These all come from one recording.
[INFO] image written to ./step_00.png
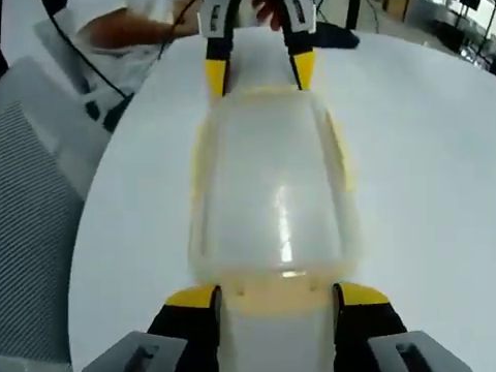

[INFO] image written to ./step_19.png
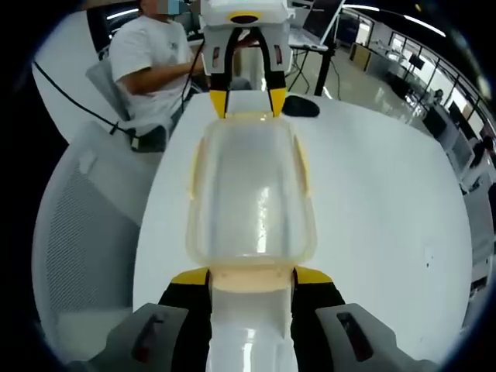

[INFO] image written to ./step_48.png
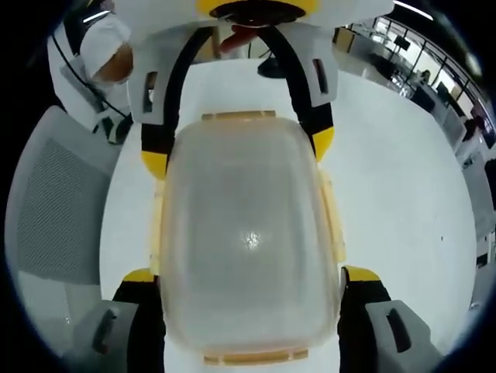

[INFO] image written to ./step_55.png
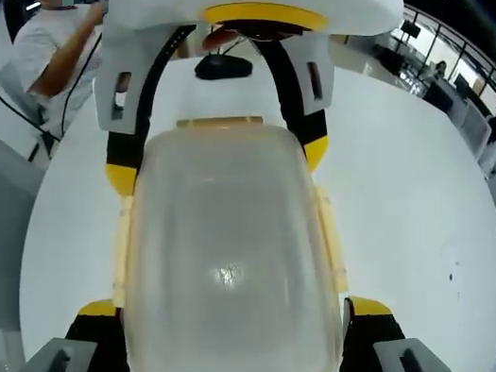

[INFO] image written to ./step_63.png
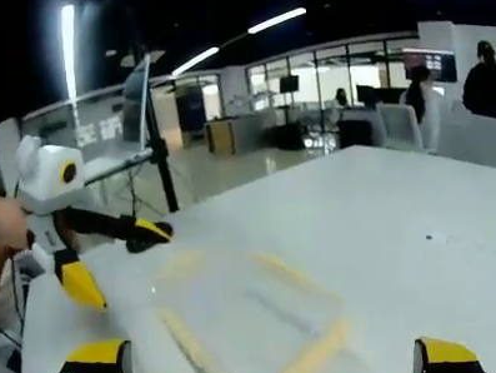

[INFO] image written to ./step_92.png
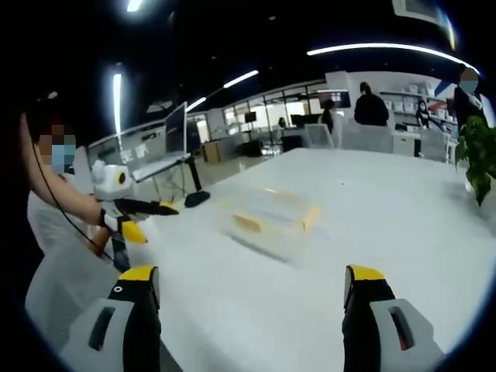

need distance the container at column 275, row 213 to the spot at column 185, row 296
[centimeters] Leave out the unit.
28.1
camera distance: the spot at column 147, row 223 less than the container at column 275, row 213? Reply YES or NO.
NO
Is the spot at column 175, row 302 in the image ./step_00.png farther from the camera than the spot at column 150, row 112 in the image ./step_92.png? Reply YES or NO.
NO
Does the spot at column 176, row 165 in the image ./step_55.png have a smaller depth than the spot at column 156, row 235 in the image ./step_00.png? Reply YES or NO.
YES
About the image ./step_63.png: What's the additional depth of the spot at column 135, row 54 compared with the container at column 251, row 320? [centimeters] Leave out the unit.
43.8
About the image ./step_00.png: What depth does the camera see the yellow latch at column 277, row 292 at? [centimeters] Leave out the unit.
11.4
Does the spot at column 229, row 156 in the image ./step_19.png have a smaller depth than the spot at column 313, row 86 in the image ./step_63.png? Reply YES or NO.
YES
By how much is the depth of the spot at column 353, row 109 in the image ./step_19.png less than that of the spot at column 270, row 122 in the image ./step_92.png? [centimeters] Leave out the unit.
501.1
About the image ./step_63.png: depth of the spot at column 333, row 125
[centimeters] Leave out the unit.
489.0
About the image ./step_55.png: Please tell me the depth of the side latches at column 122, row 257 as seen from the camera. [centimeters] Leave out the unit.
8.6
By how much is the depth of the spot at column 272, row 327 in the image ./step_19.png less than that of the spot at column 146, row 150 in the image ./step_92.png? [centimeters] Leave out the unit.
418.3
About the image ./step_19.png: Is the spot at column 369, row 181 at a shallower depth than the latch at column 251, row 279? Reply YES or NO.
NO
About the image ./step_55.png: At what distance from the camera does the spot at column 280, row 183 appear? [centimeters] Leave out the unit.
12.6
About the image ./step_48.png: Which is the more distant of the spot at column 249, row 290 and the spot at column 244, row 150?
spot at column 244, row 150
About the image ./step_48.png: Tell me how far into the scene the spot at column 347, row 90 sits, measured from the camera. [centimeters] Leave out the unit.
29.0
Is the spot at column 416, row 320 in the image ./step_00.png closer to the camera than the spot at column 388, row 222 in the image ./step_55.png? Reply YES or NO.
YES
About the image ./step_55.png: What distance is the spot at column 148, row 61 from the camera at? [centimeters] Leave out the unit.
7.1
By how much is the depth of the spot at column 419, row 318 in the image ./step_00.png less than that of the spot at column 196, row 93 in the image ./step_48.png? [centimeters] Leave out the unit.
16.4
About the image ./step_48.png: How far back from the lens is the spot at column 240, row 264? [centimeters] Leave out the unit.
9.3
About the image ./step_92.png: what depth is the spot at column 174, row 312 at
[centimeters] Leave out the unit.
17.7
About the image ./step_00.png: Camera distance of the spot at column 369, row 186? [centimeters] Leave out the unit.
15.2
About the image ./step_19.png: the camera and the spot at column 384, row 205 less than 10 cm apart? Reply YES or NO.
NO
